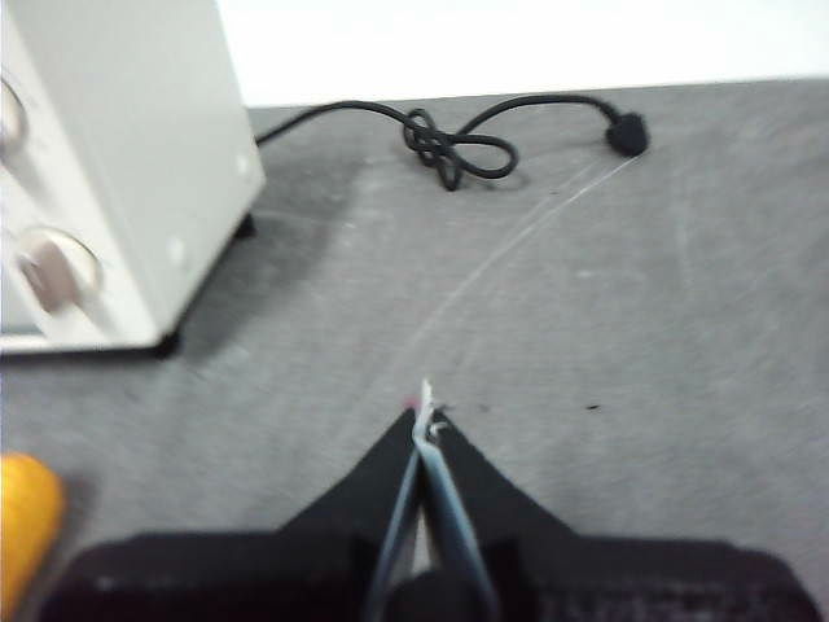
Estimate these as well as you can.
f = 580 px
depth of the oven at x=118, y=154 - 277 millimeters
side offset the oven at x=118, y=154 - left by 144 millimeters
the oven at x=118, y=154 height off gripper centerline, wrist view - up by 40 millimeters
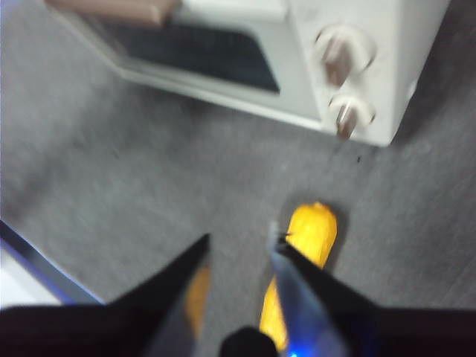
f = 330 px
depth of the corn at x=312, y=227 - 298 millimeters
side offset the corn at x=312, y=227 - right by 62 millimeters
